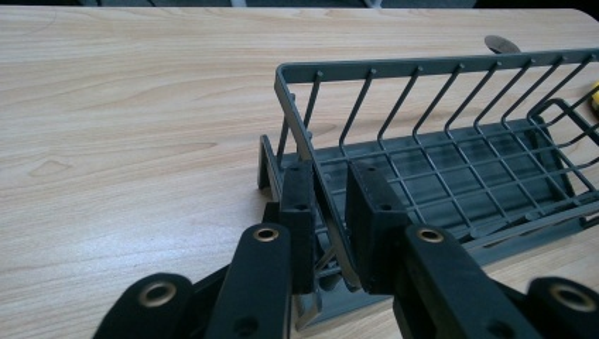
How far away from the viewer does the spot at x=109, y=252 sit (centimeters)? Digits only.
17.1
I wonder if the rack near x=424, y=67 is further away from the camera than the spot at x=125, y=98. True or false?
false
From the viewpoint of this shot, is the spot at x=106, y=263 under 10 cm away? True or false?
false
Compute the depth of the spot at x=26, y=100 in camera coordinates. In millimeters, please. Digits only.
215
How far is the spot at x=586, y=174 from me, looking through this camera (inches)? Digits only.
11.1
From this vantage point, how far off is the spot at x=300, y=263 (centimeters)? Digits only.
7.7
